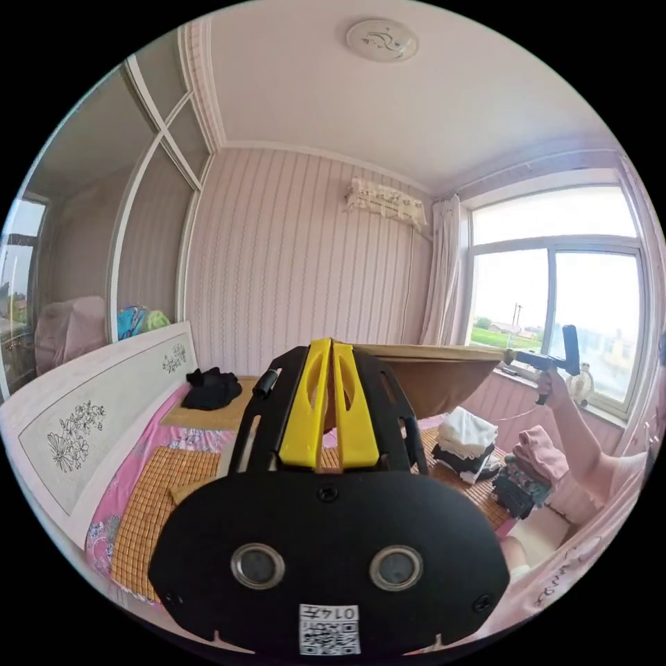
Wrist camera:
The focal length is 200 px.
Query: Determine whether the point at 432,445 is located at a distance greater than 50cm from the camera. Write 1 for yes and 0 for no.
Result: 1
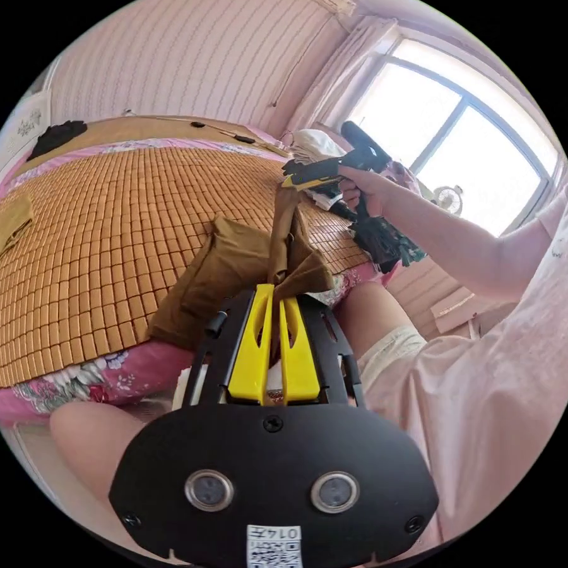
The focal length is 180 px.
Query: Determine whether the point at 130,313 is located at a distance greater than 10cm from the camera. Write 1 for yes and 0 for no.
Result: 1
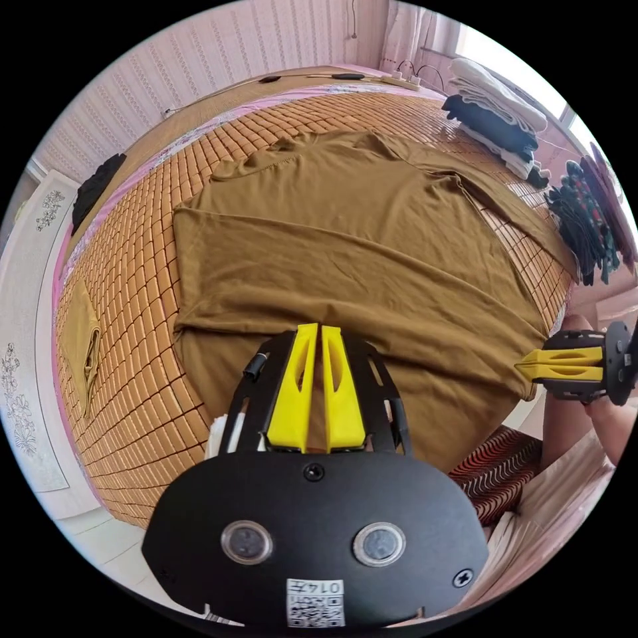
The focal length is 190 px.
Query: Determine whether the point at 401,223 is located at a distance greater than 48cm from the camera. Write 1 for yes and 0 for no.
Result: 0
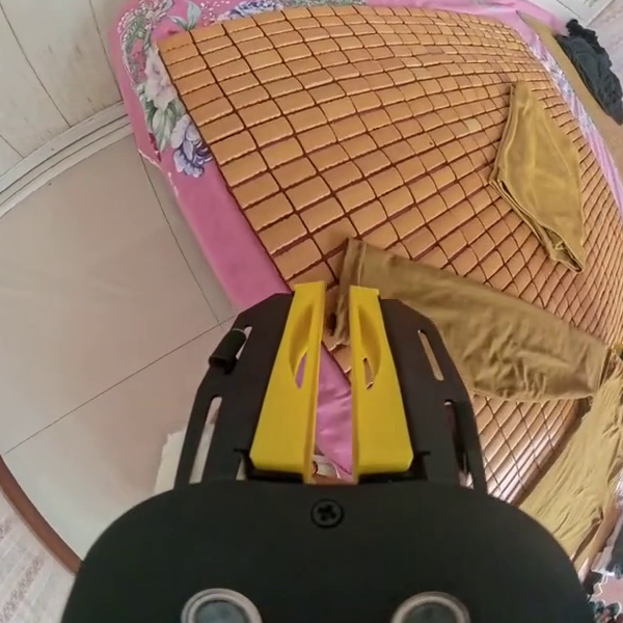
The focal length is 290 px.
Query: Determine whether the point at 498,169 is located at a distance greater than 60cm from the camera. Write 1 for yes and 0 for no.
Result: 0
